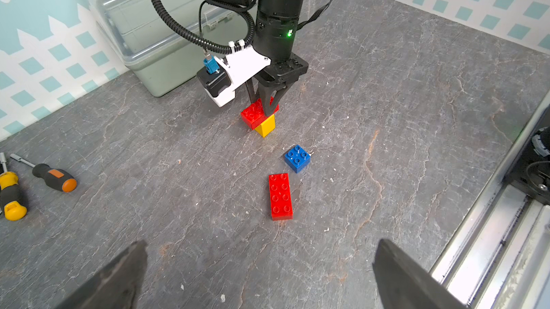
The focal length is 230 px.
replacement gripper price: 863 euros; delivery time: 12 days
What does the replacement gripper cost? 863 euros
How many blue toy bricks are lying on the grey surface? There is one blue brick.
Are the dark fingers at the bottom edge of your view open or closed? They're open.
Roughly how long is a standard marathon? About 42 kilometres
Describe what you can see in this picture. A black robot arm reaches down to toy bricks on a grey, stone-look surface, with a translucent bin behind it, screwdrivers on the left and a metal rail on the right.
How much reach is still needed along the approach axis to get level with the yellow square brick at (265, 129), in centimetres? 31 cm
